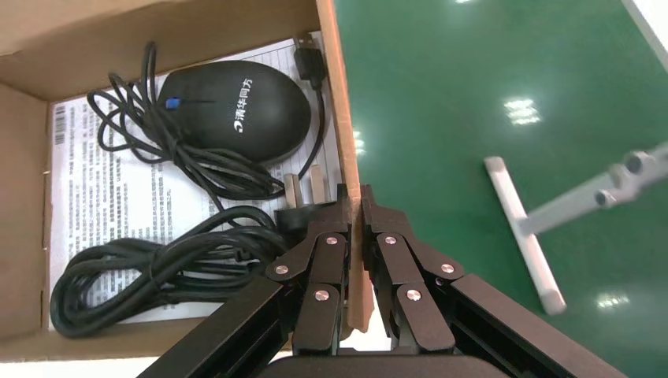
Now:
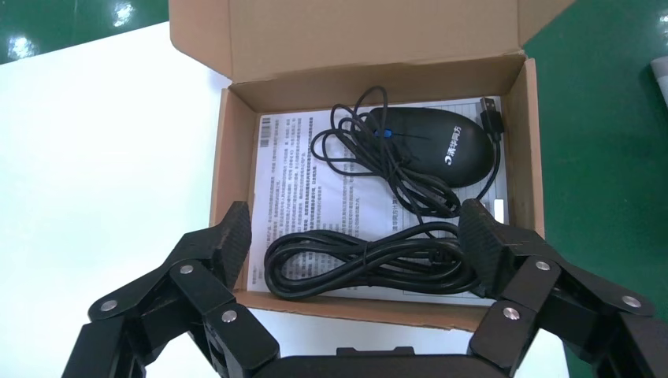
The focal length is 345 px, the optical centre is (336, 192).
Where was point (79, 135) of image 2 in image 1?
out of view
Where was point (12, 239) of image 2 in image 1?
out of view
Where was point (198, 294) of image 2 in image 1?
on the gripper
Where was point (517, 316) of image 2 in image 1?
on the gripper
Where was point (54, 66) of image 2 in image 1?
out of view
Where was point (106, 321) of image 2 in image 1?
on the gripper
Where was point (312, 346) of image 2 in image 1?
out of view
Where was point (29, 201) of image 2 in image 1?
out of view
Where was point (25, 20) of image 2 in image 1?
out of view
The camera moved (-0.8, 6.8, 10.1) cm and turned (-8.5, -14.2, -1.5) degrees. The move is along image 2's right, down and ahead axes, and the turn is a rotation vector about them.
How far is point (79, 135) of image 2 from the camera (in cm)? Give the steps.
Match in image 1: out of view, so can't triangulate
Depth by eye ~ 40.3 cm
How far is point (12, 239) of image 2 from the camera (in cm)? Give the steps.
Match in image 1: out of view, so can't triangulate
Depth by eye ~ 40.7 cm
